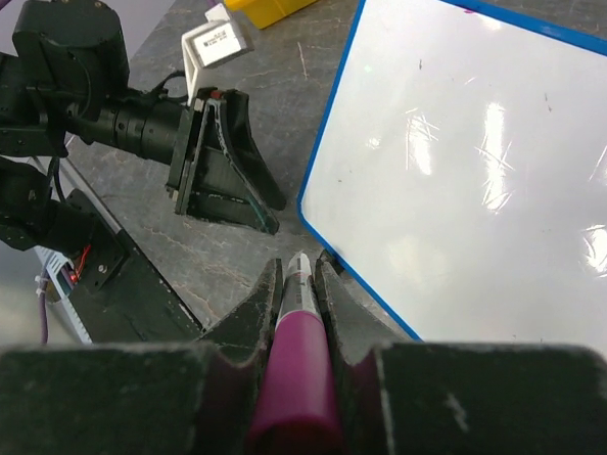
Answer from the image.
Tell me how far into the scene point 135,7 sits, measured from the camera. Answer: Looks like 0.736 meters.
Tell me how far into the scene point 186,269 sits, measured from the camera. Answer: Looks like 0.459 meters.
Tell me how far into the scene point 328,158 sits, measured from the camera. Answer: Looks like 0.333 meters.
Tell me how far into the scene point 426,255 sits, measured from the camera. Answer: Looks like 0.269 meters.
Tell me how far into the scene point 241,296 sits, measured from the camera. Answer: Looks like 0.409 meters.
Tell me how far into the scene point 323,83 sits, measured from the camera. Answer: Looks like 0.461 meters.
